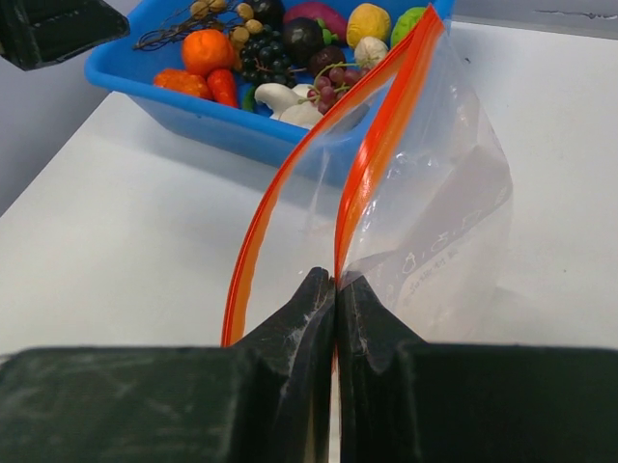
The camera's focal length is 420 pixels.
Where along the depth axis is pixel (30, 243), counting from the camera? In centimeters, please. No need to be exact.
58
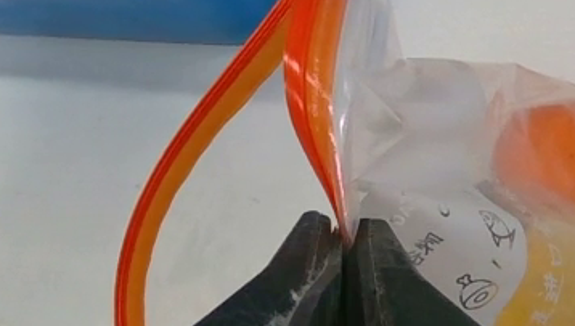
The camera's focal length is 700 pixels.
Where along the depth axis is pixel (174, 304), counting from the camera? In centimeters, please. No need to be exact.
42
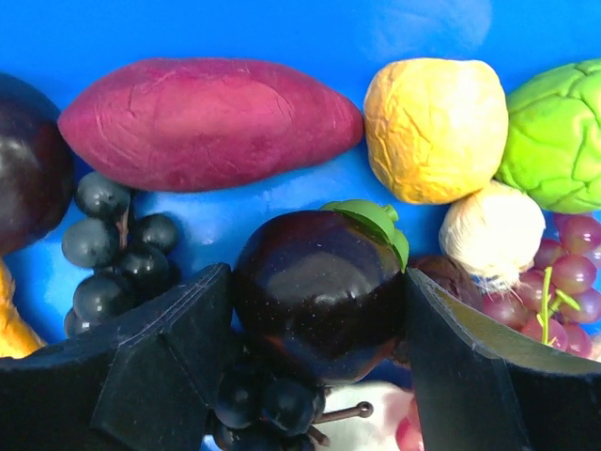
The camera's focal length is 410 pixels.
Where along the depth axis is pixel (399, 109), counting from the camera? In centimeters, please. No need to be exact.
15
